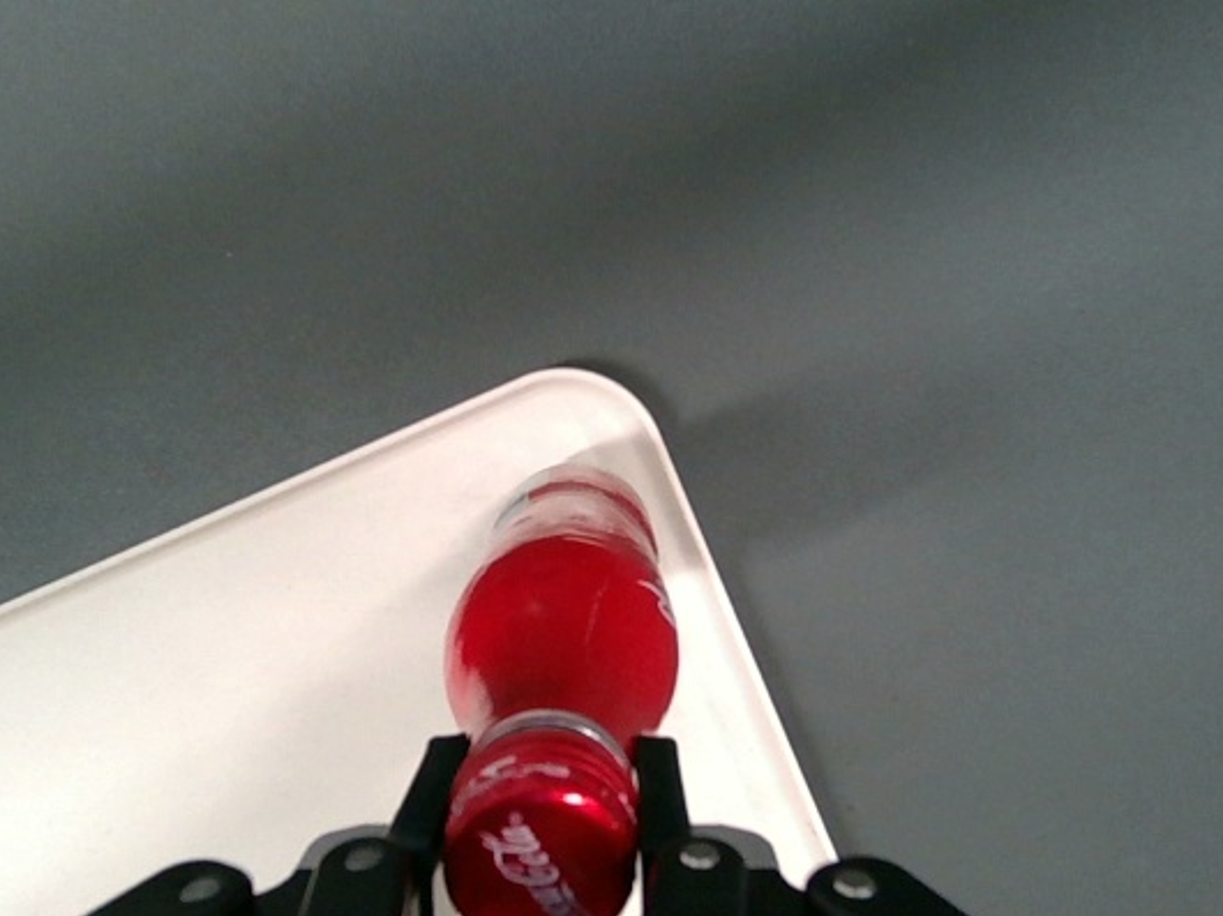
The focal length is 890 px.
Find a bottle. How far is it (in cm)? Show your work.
Pixel: (564, 637)
Edges: (450, 707), (665, 709)
Apparent span = sqrt((665 - 450)**2 + (709 - 707)**2) = 215 px
True span ~ 4.1 cm
Depth = focal length * true span / apparent span = 890 * 4.1 / 215 = 17.0 cm
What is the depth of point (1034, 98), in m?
0.291
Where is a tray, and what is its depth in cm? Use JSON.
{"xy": [224, 691], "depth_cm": 32.7}
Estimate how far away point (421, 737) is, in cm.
33.0
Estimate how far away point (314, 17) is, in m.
0.286
